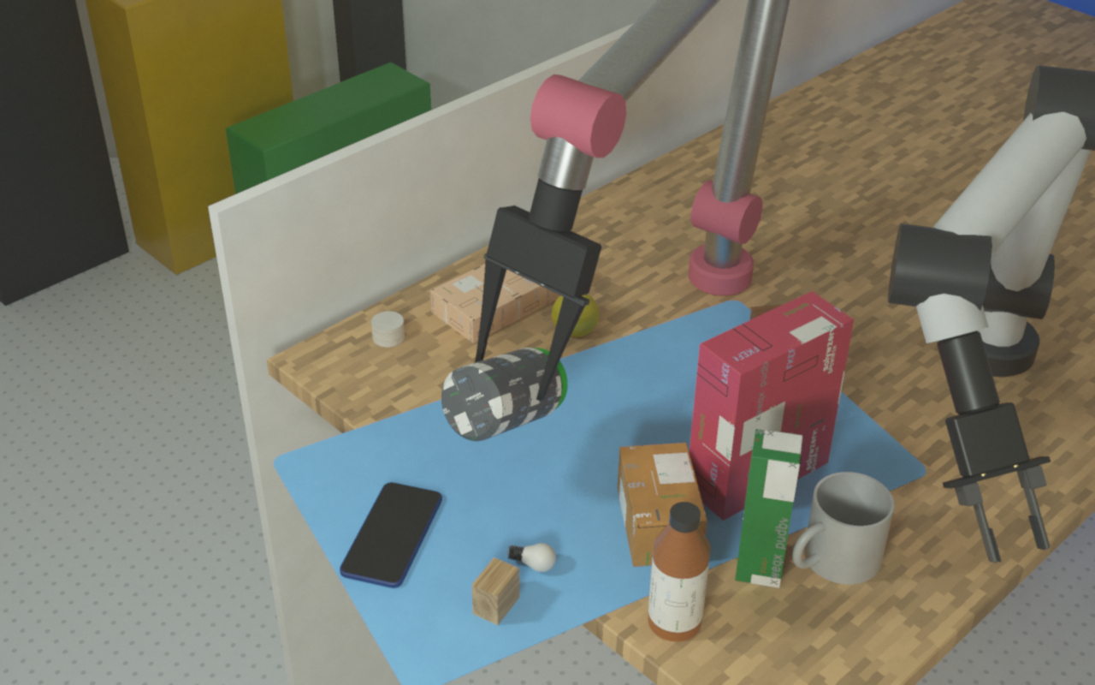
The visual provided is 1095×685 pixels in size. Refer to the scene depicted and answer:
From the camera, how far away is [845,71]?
243.1 centimetres

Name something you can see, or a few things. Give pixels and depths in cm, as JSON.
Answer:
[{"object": "cylinder", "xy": [387, 329], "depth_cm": 179.3}, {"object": "box", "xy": [766, 392], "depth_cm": 147.8}]

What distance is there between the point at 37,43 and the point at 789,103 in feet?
5.946

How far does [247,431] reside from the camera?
191.6 cm

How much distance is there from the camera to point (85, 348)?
332.0 cm

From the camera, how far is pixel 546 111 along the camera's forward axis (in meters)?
1.389

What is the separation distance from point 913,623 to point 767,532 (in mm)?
182

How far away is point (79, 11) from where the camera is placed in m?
3.741

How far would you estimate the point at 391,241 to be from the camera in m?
1.921

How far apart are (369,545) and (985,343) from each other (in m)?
0.822

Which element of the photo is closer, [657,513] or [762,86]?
[657,513]

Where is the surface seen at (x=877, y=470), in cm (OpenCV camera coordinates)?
(38.7, 15.0, 163.0)

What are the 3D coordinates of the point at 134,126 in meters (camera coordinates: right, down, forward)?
(-0.994, -0.520, 3.343)

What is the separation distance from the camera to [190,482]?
2961mm

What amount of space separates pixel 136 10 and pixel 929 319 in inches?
90.05

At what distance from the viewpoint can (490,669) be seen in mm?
2577

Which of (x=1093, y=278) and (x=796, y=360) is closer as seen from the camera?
(x=796, y=360)

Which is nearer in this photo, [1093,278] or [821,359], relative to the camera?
[821,359]
